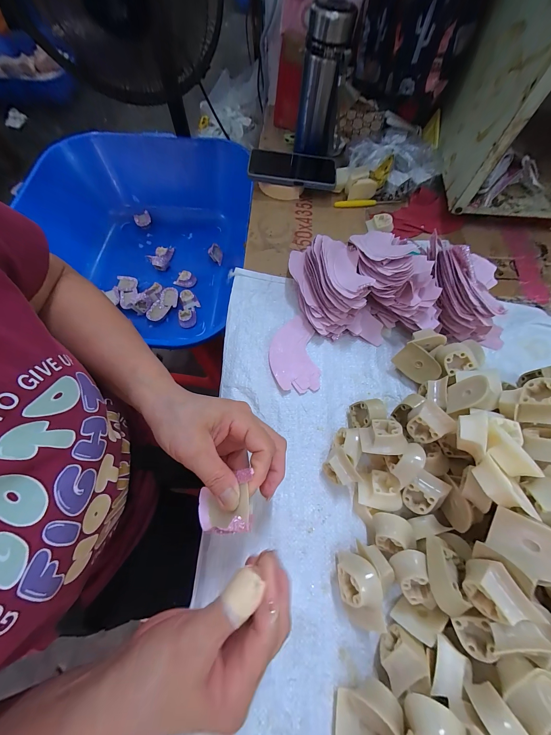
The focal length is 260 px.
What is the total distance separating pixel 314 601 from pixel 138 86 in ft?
3.107

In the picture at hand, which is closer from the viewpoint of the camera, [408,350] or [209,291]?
[408,350]

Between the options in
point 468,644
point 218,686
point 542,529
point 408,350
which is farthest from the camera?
point 408,350

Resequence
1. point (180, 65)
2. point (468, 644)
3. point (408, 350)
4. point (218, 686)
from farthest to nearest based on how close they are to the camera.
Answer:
point (180, 65)
point (408, 350)
point (468, 644)
point (218, 686)

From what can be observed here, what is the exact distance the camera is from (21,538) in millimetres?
155

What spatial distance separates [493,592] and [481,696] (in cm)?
8.0

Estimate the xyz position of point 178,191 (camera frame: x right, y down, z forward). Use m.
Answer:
(-0.283, -0.516, 0.764)

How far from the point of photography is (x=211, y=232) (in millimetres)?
772

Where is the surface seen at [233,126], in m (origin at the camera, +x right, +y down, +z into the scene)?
(-0.170, -0.986, 1.065)

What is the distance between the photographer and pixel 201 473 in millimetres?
204

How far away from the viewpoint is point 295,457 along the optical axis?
0.331 metres

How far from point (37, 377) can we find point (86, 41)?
0.777 metres

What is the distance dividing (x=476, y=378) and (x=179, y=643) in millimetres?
352

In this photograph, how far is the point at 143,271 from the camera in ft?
2.409

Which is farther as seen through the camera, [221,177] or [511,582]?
[221,177]

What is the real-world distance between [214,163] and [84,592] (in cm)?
87.8

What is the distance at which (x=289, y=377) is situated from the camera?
1.202 ft

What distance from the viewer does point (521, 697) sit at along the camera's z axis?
19.6cm

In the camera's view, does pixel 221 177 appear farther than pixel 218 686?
Yes

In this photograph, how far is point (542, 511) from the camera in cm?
20.8

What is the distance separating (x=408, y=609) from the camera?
0.266 metres

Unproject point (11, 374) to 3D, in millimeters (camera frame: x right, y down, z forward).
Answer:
(-160, 4, 158)
